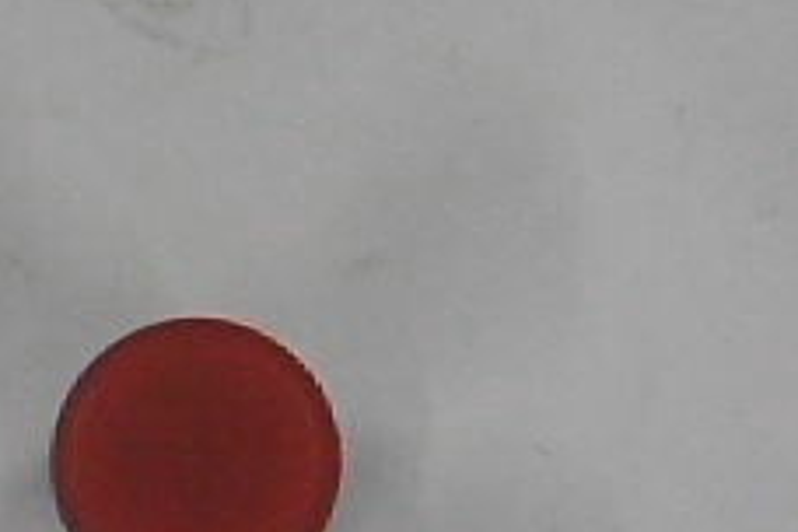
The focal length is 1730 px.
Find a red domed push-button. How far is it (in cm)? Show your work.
Pixel: (197, 442)
Opposite edges: (59, 493), (342, 444)
Size in pixels = sqrt((342 - 59)**2 + (493 - 444)**2) = 287 px
Actual size ~ 3.8 cm
Distance from the camera = focal length * actual size / size in pixels = 1730 * 3.8 / 287 = 22.9 cm
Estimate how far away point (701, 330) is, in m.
0.32
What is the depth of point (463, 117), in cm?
32.1
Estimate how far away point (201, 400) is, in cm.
23.1
